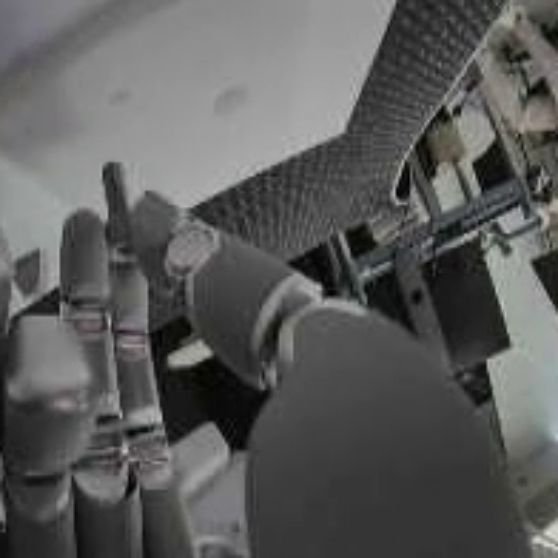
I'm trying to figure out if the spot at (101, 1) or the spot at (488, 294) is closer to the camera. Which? the spot at (101, 1)
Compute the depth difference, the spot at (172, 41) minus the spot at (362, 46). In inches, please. -2.7 in
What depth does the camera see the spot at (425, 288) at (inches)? 49.1 in
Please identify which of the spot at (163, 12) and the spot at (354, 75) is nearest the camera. the spot at (163, 12)
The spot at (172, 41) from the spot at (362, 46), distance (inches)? 4.2 in
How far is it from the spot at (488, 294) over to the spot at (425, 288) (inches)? 8.3 in
